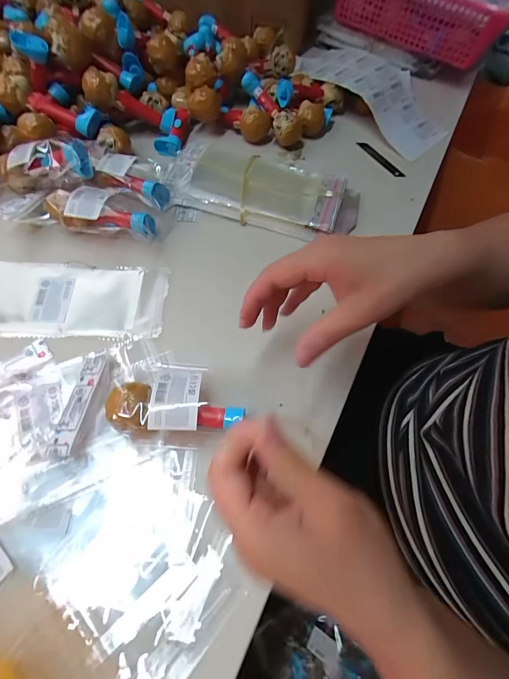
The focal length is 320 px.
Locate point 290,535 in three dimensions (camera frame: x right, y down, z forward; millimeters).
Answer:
(18, 96, 160)

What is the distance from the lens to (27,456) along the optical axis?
0.289m

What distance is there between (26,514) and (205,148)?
49.0 cm

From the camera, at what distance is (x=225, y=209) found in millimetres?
439

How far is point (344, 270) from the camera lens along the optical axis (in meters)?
0.224

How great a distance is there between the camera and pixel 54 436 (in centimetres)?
29.0

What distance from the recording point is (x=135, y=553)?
0.869 feet

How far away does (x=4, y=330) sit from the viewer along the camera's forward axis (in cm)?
35.4

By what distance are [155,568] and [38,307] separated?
292mm

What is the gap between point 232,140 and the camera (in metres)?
0.521

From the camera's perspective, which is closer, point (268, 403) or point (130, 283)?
point (268, 403)

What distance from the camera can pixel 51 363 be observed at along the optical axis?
33.4 cm

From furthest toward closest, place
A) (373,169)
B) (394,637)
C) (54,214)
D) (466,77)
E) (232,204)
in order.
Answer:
(466,77)
(373,169)
(232,204)
(54,214)
(394,637)

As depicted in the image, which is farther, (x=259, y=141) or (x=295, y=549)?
(x=259, y=141)

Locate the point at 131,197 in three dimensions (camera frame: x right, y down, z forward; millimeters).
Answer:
(-157, -181, 413)

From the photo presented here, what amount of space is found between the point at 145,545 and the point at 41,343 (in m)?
0.229

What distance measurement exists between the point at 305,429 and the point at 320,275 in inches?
6.35

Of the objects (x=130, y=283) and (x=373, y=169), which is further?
(x=373, y=169)

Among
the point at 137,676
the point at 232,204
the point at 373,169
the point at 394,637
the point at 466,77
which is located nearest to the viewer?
the point at 394,637

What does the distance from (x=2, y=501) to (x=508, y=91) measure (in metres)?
1.359

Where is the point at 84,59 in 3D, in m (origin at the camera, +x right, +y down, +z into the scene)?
(-0.233, -0.384, 0.445)

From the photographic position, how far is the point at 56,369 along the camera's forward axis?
329mm

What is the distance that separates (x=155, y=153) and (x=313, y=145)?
0.254m
